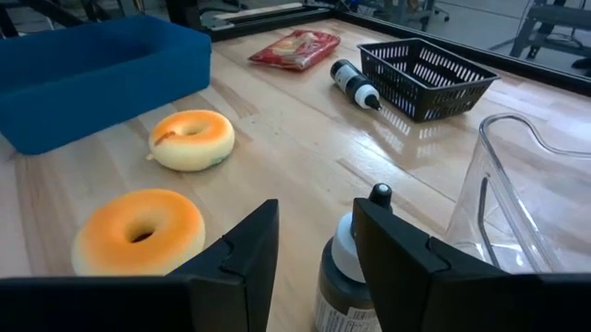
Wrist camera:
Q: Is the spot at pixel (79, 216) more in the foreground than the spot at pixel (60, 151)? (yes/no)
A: Yes.
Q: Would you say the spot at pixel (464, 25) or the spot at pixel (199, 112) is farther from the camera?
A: The spot at pixel (464, 25).
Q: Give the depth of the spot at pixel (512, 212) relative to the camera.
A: ~13.8 cm.
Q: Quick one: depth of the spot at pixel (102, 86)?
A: ~31.7 cm.
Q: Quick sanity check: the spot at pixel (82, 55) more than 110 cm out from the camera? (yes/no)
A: No.
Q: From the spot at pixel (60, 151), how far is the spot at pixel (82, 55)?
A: ~21.0 cm.
